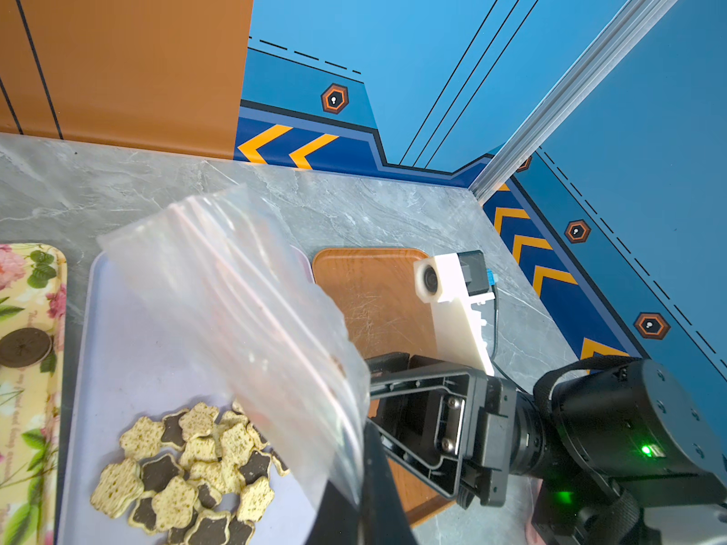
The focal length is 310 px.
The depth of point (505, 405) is 18.1 cm.
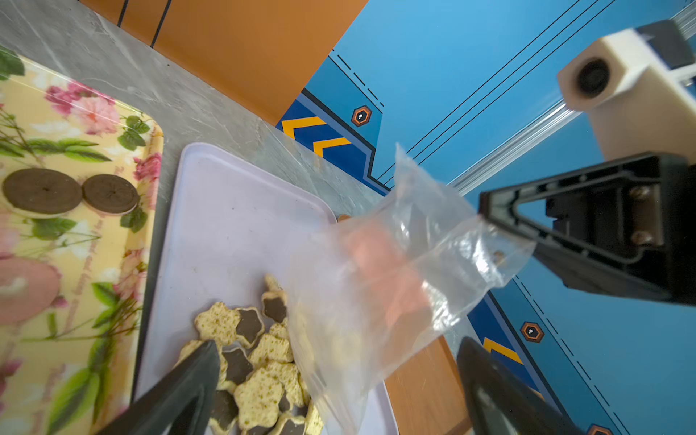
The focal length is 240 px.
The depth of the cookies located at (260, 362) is 18.1 cm.
